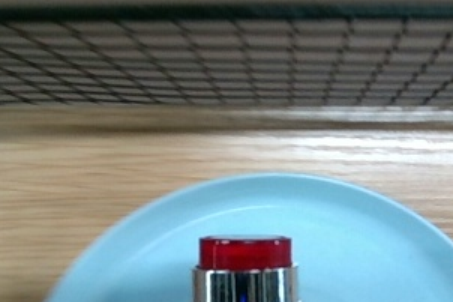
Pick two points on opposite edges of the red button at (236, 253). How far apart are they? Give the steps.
Physical size: about 2.1 cm
Edges: (200, 253), (290, 253)
Apparent size = 290 - 200 = 90 px
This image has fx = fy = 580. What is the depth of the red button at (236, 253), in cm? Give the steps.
Distance = focal length * physical size / apparent size = 580 * 2.1 / 90 = 13.5 cm
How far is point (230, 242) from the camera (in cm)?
13.4
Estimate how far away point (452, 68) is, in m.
0.186
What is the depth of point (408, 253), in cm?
20.9
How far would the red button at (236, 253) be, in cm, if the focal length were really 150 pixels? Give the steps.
Distance = focal length * physical size / apparent size = 150 * 2.1 / 90 = 3.5 cm
